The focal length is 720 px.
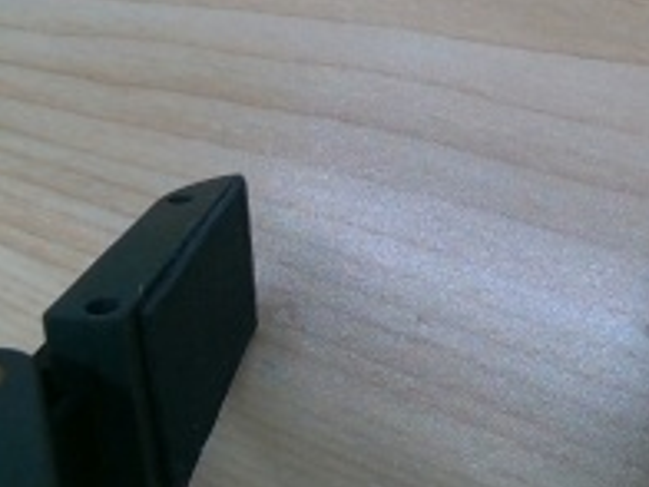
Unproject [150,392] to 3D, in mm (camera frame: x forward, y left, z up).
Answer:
(67, 15, -13)

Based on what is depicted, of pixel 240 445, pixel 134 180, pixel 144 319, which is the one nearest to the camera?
pixel 144 319

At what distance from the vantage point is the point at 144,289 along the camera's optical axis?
0.219ft

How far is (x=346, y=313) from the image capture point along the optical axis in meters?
0.11

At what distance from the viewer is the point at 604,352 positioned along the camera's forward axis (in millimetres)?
98

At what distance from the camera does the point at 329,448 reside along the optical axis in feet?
0.32

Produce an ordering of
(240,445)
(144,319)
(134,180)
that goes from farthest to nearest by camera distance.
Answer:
(134,180)
(240,445)
(144,319)

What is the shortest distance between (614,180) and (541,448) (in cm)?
4.4

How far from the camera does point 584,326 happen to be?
0.10 m

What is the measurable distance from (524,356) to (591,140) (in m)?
0.04

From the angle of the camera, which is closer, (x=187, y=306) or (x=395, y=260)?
(x=187, y=306)

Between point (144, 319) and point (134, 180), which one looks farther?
point (134, 180)

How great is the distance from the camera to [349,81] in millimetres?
124

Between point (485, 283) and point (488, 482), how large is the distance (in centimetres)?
2.8

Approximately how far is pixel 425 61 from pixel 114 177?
0.06m

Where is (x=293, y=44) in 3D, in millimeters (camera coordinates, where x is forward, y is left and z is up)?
(129, 5, 35)

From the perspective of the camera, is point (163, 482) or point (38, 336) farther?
point (38, 336)

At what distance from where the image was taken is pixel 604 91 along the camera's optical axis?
11.6 centimetres

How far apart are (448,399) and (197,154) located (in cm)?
5.7

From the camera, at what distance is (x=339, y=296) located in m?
0.11

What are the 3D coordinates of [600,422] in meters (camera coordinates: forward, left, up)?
(0.094, -0.037, -0.024)

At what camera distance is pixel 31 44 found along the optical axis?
0.14 meters
